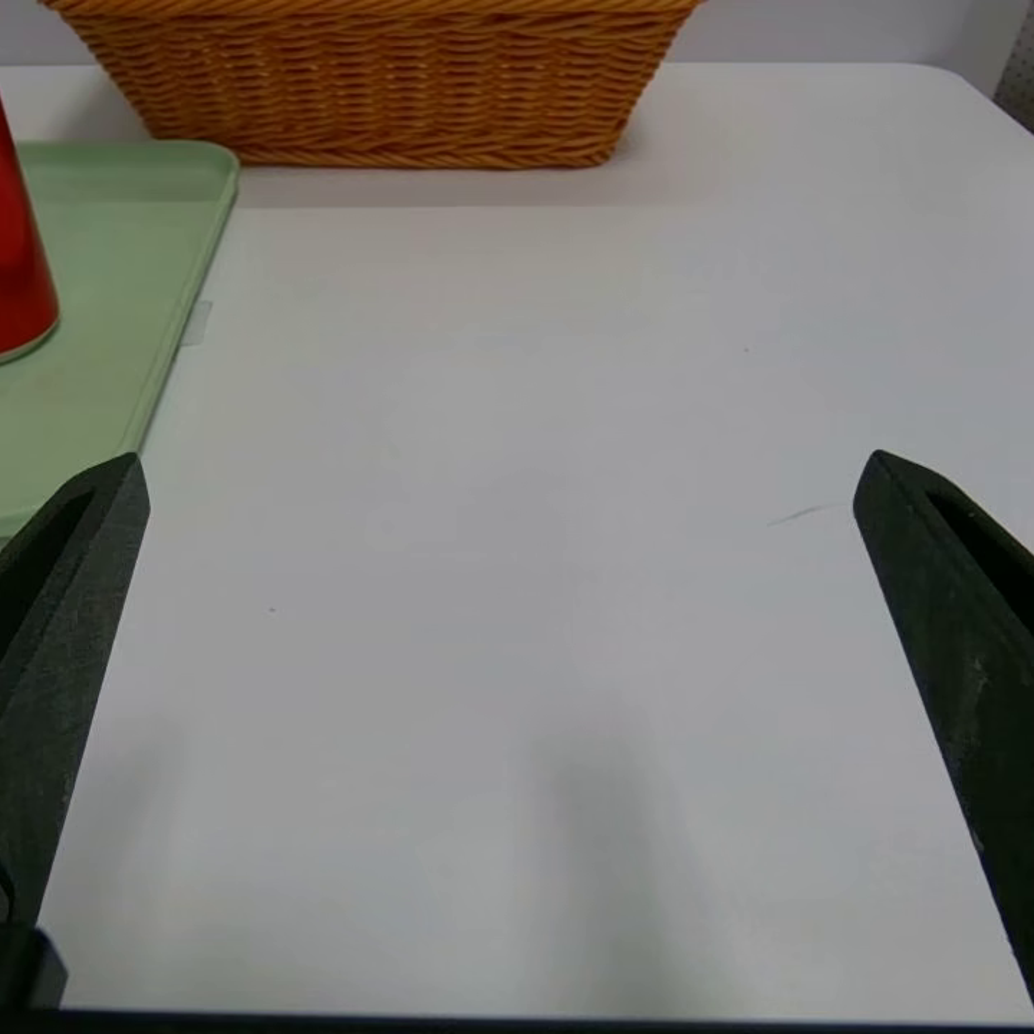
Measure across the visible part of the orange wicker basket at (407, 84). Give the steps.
True size ≈ 23.8 cm
Edge pixels: (117, 84), (646, 84)
Size in pixels = 646 - 117 = 529 px
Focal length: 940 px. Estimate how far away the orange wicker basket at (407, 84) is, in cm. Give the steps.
Distance = focal length * true size / size in pixels = 940 * 23.8 / 529 = 42.3 cm
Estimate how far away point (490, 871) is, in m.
0.19
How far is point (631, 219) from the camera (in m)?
0.41
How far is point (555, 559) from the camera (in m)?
0.26
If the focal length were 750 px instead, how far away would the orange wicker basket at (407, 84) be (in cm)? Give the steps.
Distance = focal length * true size / size in pixels = 750 * 23.8 / 529 = 33.7 cm
